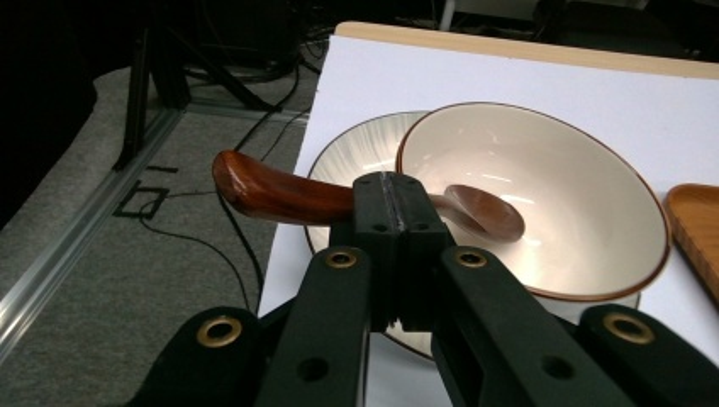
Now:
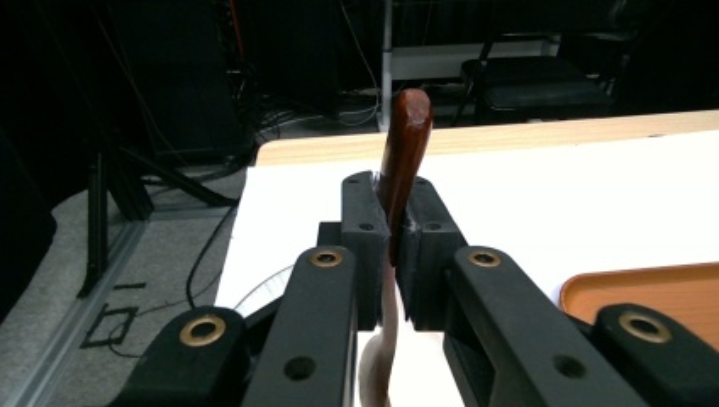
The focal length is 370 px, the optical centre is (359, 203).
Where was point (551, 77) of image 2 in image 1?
[635, 32]
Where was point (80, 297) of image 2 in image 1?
[115, 169]
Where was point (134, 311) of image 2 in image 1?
[165, 192]
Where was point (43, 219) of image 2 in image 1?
[85, 85]
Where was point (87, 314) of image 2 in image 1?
[121, 186]
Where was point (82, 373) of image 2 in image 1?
[114, 238]
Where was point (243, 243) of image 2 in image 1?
[328, 98]
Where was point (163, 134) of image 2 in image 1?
[209, 24]
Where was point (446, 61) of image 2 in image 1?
[519, 1]
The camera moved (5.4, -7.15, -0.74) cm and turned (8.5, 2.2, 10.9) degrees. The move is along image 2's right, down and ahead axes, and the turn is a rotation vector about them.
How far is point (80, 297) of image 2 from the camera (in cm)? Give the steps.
Same point in image 1: (115, 169)
Lens distortion: small
With the camera's turn undone = (115, 169) rotated by (-8.5, -2.2, -10.9) degrees = (96, 273)
Parallax in y = 273 - 297 = -24 px
Pixels from centre = 273 - 203 = 70 px
Depth = (focal length * move down - pixels from centre * move ahead) / parallax = (370 * (-7.15) - 70 * (-0.74)) / (-24) = (-2645.5 - (-51.8)) / (-24) = -2593.7 / (-24) = 108.1 cm
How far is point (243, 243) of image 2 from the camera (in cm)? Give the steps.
Same point in image 1: (328, 98)
Lens distortion: small
With the camera's turn undone = (328, 98) rotated by (-8.5, -2.2, -10.9) degrees = (301, 163)
Parallax in y = 163 - 243 = -80 px
Pixels from centre = 163 - 203 = -40 px
Depth = (focal length * move down - pixels from centre * move ahead) / parallax = (370 * (-7.15) - (-40) * (-0.74)) / (-80) = (-2645.5 - 29.6) / (-80) = -2675.1 / (-80) = 33.4 cm
